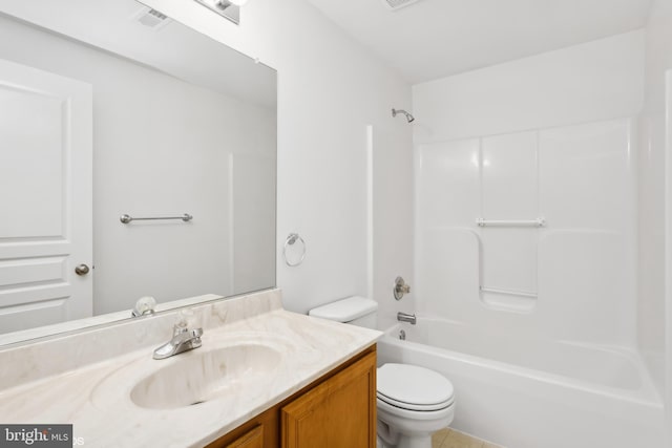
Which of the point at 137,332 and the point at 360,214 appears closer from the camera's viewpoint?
the point at 137,332

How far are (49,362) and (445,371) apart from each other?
171cm

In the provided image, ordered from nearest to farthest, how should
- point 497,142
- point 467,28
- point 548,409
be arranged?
point 548,409 < point 467,28 < point 497,142

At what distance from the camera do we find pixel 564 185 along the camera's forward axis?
225 cm

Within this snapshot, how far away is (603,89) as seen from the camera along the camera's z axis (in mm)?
2127

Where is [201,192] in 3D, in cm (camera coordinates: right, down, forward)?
(-52, -12, 125)

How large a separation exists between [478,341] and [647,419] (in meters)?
1.13

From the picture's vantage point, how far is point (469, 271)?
2.57m

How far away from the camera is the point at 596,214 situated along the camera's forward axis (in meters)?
2.15

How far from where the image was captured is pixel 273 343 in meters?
1.10

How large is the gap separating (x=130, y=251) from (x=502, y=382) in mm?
1773

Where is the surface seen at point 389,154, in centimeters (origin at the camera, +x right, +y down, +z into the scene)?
(40, -52, 244)

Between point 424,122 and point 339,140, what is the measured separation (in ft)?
3.88

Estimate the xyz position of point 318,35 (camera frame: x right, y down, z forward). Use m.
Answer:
(-0.10, -1.06, 1.82)

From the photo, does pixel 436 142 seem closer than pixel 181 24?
No

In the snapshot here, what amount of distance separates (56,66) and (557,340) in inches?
114

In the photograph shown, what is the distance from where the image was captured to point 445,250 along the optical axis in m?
2.69

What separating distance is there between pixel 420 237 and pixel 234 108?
194 cm

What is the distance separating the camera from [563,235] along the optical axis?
224 cm

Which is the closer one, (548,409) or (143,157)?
(143,157)

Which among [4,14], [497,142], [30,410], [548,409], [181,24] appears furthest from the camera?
[497,142]

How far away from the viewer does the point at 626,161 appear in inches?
81.5

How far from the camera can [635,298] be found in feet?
6.67
